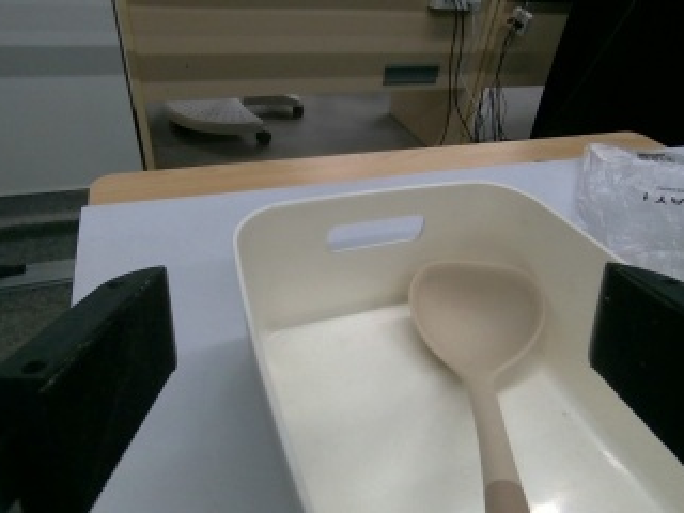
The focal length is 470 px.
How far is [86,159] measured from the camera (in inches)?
52.47

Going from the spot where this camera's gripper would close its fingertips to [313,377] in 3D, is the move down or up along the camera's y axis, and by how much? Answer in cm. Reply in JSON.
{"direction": "down", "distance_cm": 6.7}

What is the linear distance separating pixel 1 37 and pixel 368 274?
125.3 cm

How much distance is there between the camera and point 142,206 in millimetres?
412

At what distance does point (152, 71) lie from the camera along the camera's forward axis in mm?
1302

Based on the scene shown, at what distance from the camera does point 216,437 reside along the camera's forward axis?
251mm

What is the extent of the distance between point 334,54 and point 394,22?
212 millimetres

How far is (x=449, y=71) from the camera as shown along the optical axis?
161.2cm

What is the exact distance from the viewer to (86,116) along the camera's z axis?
1261 mm

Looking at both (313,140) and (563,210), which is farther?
(313,140)

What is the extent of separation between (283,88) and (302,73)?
7.6 cm

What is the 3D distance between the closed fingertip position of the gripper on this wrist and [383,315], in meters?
0.22

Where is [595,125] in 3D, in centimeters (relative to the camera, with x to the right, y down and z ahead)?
(78.8, -40.9, 145.4)

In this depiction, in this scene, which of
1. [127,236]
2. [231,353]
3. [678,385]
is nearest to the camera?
[678,385]

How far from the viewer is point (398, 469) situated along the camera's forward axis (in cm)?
24.6

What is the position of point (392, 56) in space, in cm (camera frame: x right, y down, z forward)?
(16.3, -65.4, 151.8)

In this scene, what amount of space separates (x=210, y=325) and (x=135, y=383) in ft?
0.79

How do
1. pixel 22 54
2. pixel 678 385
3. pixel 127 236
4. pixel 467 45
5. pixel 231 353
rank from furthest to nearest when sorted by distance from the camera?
pixel 467 45, pixel 22 54, pixel 127 236, pixel 231 353, pixel 678 385

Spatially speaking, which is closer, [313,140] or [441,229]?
[441,229]

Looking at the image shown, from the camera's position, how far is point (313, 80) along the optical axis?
1.48 metres

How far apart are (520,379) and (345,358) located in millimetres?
113

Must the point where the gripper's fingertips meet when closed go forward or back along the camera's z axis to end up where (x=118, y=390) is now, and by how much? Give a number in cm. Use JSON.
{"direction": "back", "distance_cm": 4.0}

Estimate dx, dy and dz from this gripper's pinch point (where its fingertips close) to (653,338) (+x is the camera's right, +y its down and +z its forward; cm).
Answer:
(4.8, 0.7, -3.1)

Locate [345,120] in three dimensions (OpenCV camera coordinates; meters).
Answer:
(0.013, -0.619, 2.117)

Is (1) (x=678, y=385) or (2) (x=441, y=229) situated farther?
(2) (x=441, y=229)

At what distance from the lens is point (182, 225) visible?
15.61 inches

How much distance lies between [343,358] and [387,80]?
4.712ft
